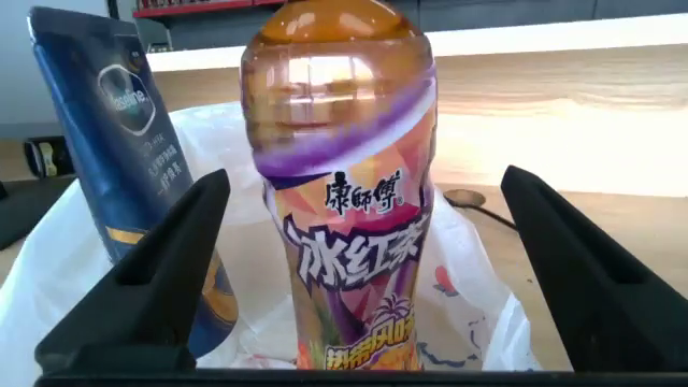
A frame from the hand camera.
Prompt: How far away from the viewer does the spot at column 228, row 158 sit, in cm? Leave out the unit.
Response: 24.1

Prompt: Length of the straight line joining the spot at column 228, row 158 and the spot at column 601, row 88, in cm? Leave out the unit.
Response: 33.9

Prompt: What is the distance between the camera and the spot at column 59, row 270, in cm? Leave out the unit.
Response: 18.3

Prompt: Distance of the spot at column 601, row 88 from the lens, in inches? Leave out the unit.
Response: 12.8

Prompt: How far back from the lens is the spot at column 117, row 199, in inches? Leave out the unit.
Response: 5.9

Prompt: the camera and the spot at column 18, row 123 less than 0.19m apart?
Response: no

